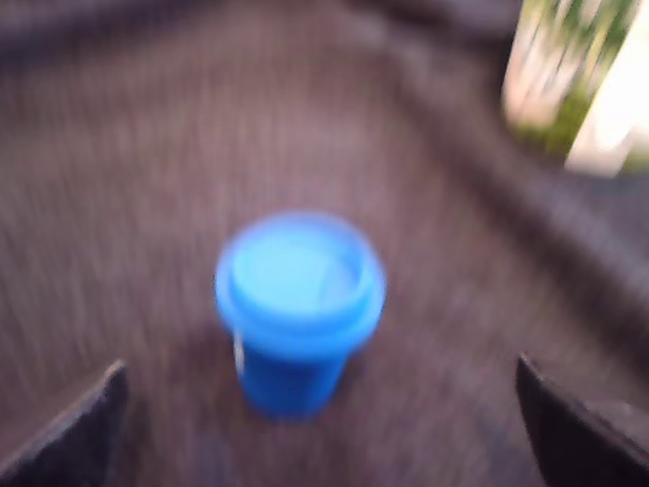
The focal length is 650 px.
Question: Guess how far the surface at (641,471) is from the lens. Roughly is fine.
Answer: 9cm.

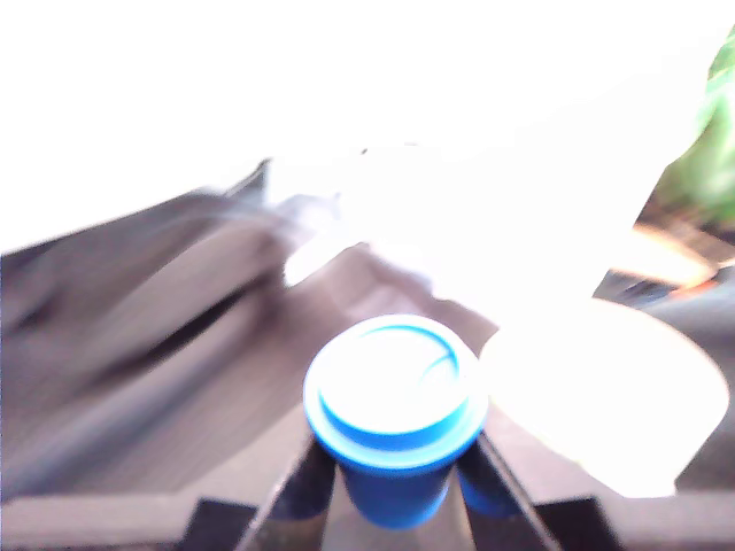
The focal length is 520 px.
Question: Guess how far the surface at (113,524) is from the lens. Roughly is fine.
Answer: 5cm.

